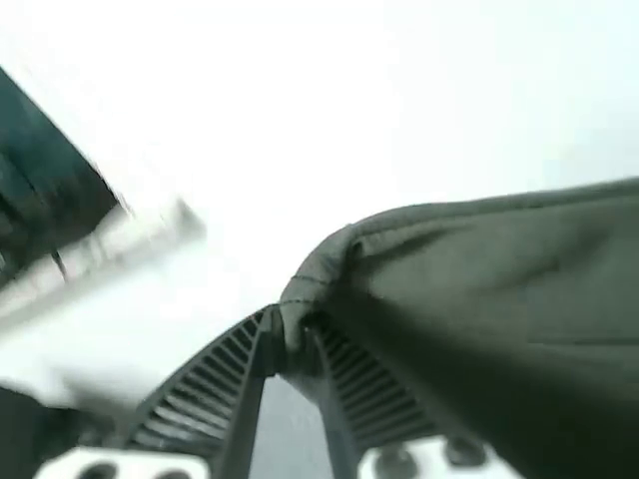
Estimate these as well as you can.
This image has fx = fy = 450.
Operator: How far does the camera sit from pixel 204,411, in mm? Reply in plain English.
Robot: About 89 mm.
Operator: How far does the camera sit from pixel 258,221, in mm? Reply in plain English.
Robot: About 535 mm.
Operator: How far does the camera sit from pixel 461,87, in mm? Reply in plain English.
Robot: About 408 mm.
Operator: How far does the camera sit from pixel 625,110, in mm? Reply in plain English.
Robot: About 394 mm.
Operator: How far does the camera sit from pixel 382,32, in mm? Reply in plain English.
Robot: About 388 mm.
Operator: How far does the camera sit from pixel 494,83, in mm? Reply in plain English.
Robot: About 401 mm.
